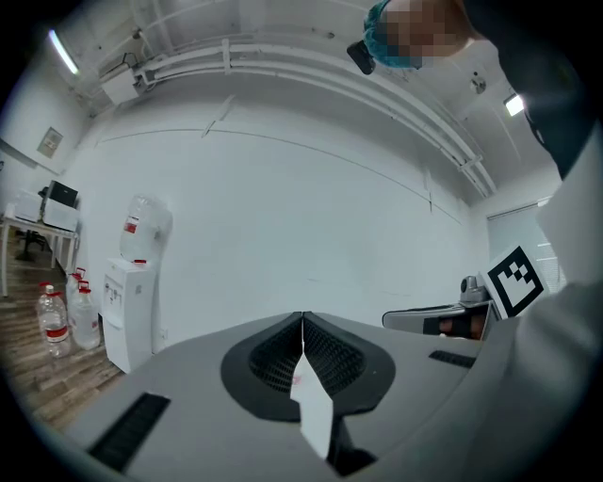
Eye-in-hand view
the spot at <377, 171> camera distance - 116 cm
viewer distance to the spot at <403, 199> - 117 cm
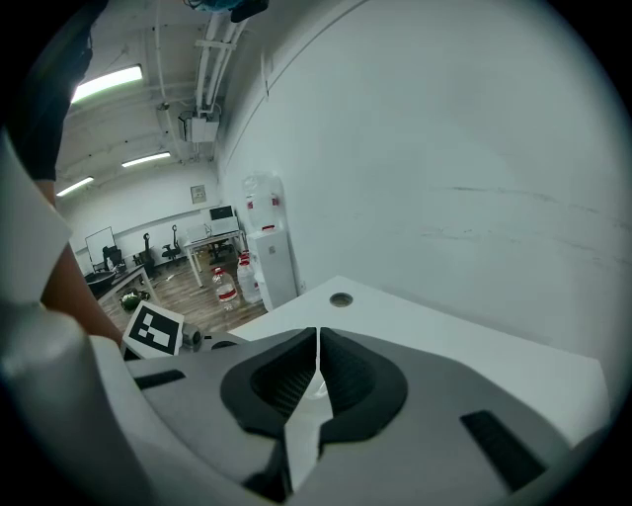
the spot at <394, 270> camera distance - 60 cm
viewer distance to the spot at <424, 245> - 47 cm
